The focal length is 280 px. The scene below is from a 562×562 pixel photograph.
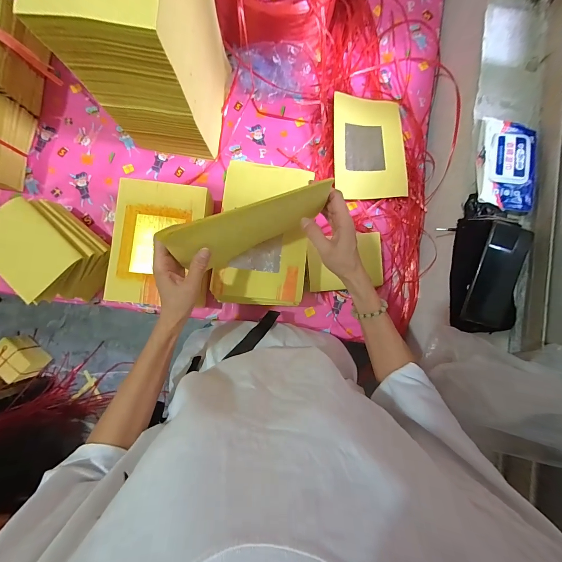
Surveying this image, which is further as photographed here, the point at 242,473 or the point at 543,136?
the point at 543,136

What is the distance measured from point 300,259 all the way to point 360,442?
1.041ft

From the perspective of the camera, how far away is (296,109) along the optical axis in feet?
2.11

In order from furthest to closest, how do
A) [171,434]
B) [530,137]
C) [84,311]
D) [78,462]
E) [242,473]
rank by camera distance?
[84,311] > [530,137] > [78,462] > [171,434] > [242,473]

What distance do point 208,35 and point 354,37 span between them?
14.17 inches

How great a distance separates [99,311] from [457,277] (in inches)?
56.10

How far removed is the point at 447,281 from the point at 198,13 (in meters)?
0.60

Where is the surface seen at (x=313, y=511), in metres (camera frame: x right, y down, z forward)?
(0.019, 0.141, 0.175)

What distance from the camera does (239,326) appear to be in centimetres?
53.5

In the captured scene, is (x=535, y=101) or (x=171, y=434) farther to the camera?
(x=535, y=101)

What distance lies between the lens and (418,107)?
65.9cm

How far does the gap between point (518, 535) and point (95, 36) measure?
633 mm

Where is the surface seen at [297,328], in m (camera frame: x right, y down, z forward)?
(0.031, 0.090, 0.535)

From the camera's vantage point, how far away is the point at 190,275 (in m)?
0.38

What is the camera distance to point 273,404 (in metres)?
0.27

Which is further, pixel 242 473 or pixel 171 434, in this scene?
pixel 171 434

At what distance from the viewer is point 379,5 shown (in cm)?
66.2

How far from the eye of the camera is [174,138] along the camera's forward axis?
0.56m

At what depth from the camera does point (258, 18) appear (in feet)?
1.79

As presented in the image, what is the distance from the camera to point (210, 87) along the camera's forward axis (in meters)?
0.55

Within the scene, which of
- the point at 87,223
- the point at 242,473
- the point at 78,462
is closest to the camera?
the point at 242,473

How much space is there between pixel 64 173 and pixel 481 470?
0.84m

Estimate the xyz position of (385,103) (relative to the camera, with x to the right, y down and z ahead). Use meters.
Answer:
(0.235, -0.403, 0.640)
